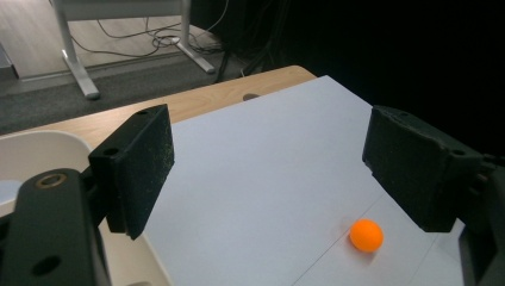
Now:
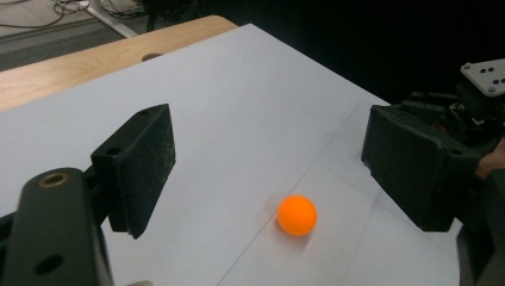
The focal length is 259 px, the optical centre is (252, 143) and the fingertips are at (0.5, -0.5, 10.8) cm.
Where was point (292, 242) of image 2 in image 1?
[360, 257]
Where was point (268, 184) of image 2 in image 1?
[341, 208]
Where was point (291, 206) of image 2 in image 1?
[362, 227]
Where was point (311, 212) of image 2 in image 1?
[378, 234]
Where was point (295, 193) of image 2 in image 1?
[366, 218]
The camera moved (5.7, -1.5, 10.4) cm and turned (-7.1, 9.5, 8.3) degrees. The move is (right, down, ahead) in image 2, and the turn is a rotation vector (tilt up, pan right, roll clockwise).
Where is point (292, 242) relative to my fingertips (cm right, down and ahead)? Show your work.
Match in image 1: (360, 257)
Lens distortion: small
With the camera's turn undone = (360, 257) rotated by (7.1, -9.5, -8.3) degrees = (321, 203)
Disparity in y = 203 - 242 = -39 px
Pixels from centre = 203 - 143 = 60 px
Depth = (focal length * move down - pixels from centre * move ahead) / disparity = (259 * (-1.5) - 60 * 10.4) / (-39) = (-388.5 - 624) / (-39) = -1012.5 / (-39) = 26.0 cm
Right of the camera = (x - centre x) * depth / focal length = (292 - 252) * 26.0 / 259 = 4.0 cm
Down from the camera = (y - centre y) * depth / focal length = (242 - 143) * 26.0 / 259 = 9.9 cm
Offset = (right, down, depth) - fingertips = (4.0, 9.9, 26.0) - (0.5, -0.5, 10.8) = (3.5, 10.4, 15.2) cm
If I closed now, would that point be between the fingertips? no
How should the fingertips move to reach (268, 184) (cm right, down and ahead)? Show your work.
Match in image 1: (341, 208)
Lens distortion: small
With the camera's turn undone = (341, 208) rotated by (7.1, -9.5, -8.3) degrees = (300, 163)
Disparity in x = 300 - 268 = 32 px
Pixels from centre = 300 - 252 = 48 px
Depth = (focal length * move right - pixels from centre * move ahead) / disparity = (259 * 5.7 - 48 * 10.4) / 32 = (1476.3 - 499.2) / 32 = 977.1 / 32 = 30.5 cm
Right of the camera = (x - centre x) * depth / focal length = (268 - 252) * 30.5 / 259 = 1.9 cm
Down from the camera = (y - centre y) * depth / focal length = (184 - 143) * 30.5 / 259 = 4.8 cm
Offset = (right, down, depth) - fingertips = (1.9, 4.8, 30.5) - (0.5, -0.5, 10.8) = (1.4, 5.3, 19.7) cm
If I closed now, would that point be between the fingertips? no
